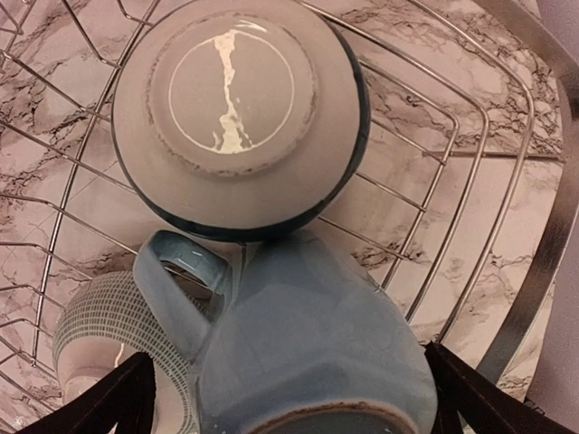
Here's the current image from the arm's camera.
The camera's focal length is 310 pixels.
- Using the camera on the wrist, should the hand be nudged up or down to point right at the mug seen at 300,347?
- In my own camera frame, to point at the mug seen at 300,347 I have to go up.
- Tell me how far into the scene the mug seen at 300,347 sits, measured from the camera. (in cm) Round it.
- In camera coordinates, the mug seen at 300,347 has a depth of 6 centimetres.
